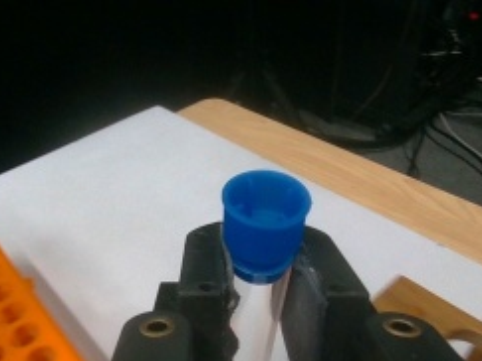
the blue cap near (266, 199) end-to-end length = 2.0 cm
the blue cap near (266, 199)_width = 1.3 cm
